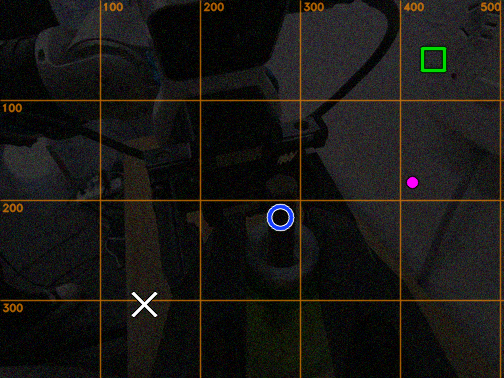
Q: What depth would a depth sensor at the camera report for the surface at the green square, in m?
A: 0.252 m
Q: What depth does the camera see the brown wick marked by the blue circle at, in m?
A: 0.076 m
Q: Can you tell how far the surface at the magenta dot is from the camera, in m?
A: 0.310 m
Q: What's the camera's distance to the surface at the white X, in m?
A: 0.332 m
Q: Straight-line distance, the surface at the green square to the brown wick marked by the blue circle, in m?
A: 0.254 m
